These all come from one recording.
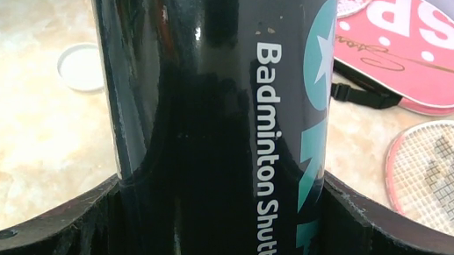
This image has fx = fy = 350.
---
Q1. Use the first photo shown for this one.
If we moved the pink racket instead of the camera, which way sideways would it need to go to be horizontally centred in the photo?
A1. left

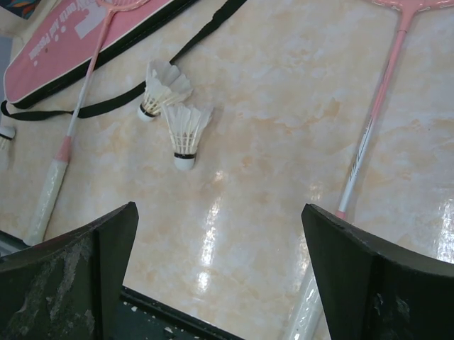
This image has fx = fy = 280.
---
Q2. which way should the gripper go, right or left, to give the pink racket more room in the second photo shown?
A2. right

